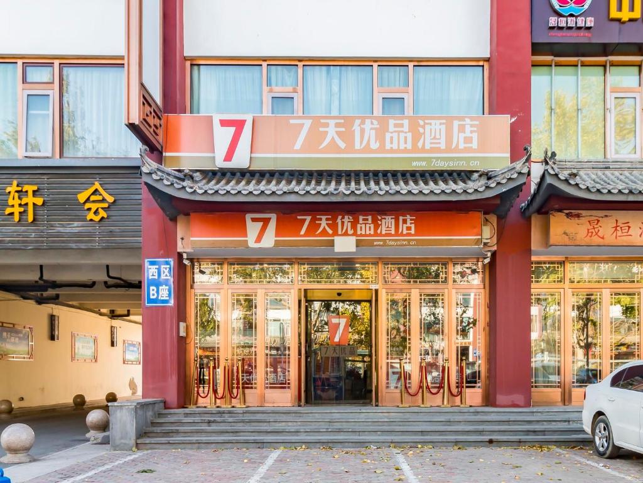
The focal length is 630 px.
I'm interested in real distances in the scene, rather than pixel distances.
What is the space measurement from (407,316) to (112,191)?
6.20 metres

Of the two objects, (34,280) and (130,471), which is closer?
(130,471)

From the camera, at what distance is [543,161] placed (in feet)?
34.3

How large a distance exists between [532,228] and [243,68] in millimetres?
6373

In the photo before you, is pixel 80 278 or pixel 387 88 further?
pixel 80 278

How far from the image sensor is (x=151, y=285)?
11.8 meters

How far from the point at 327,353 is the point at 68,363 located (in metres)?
12.5

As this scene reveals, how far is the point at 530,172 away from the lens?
11.2 meters

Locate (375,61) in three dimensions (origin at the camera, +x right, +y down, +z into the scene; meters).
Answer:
(1.06, -3.54, 12.42)

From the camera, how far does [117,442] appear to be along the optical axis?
10367 millimetres

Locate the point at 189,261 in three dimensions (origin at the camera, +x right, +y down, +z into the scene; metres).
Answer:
(-2.56, 0.40, 12.27)

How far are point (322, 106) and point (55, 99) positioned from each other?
204 inches

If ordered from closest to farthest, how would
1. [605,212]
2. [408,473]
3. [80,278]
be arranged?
[408,473] < [605,212] < [80,278]

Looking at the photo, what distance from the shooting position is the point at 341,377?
41.8 ft

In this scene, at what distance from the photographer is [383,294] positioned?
12453 mm

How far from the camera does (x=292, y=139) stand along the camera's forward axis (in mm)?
11797

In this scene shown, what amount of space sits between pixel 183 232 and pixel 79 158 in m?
2.56

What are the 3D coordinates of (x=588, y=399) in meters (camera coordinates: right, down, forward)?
(4.10, 2.41, 9.66)

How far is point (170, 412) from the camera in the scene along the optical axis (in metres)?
11.3

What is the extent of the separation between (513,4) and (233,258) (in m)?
7.26

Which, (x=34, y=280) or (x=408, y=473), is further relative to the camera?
(x=34, y=280)

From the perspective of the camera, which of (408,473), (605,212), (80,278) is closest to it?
(408,473)

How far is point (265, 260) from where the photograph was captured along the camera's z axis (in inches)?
492
